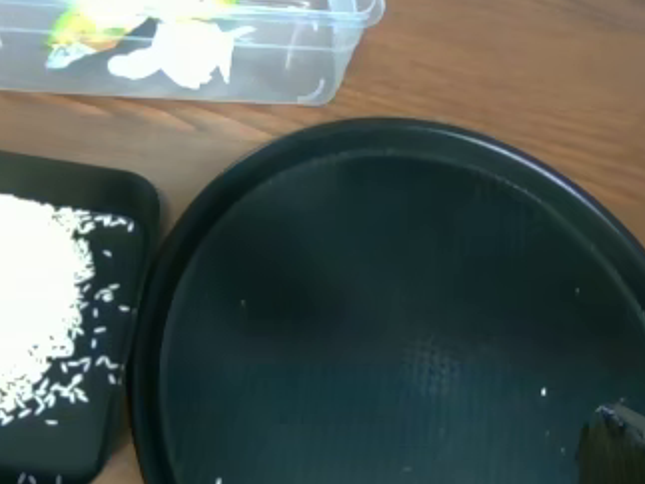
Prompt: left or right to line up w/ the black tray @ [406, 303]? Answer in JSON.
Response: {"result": "right"}

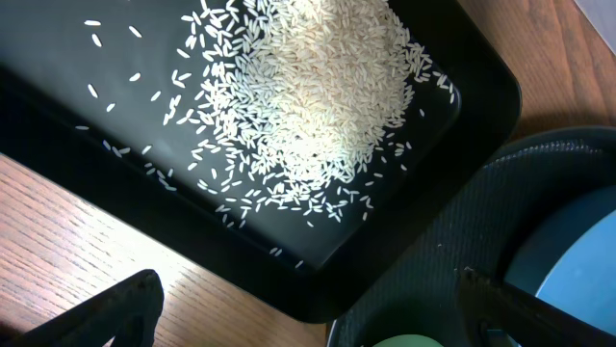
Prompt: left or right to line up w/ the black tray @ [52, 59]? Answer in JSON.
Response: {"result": "left"}

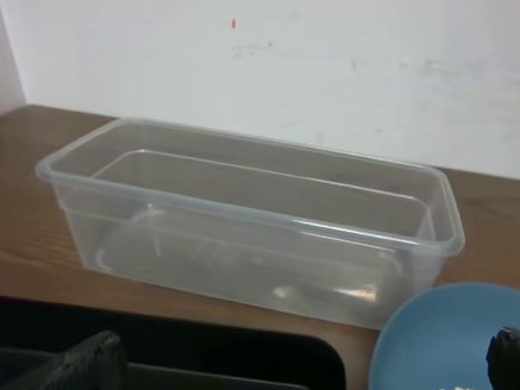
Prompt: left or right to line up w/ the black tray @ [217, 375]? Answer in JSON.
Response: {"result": "left"}

